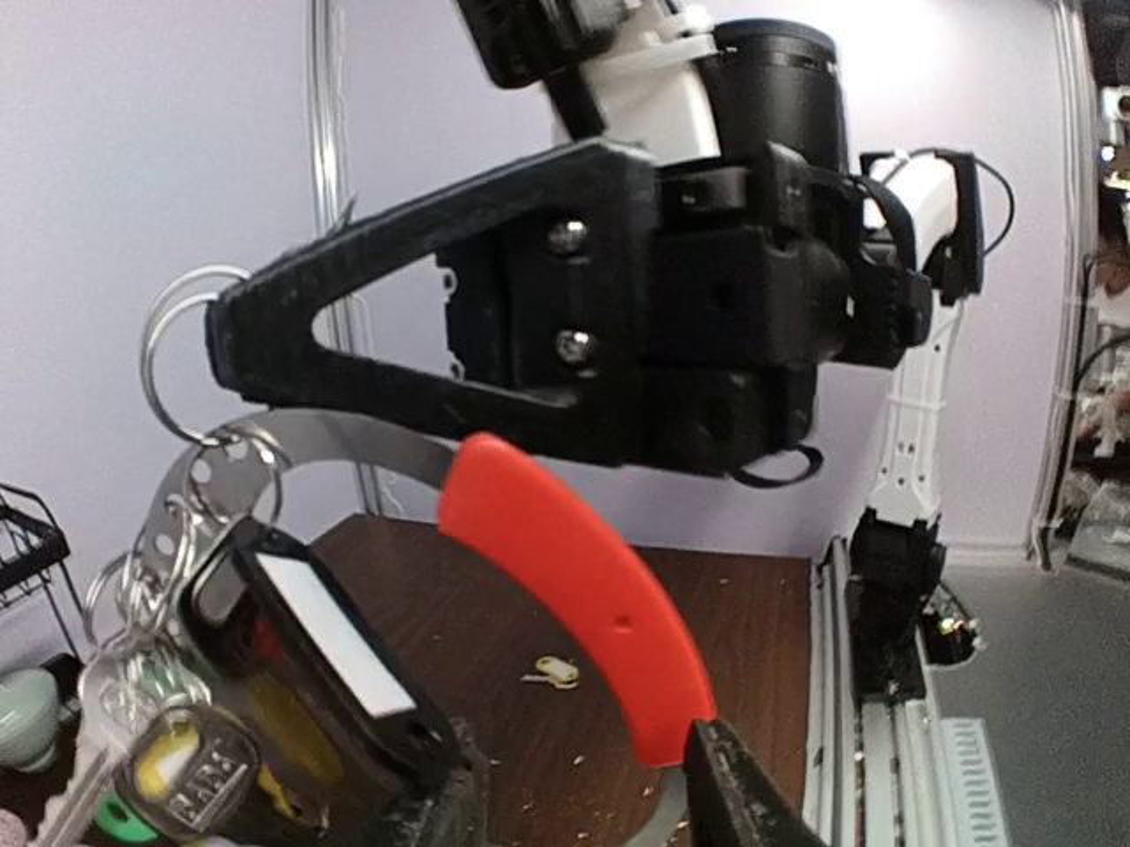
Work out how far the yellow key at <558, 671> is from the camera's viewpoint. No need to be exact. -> Approx. 541 millimeters.
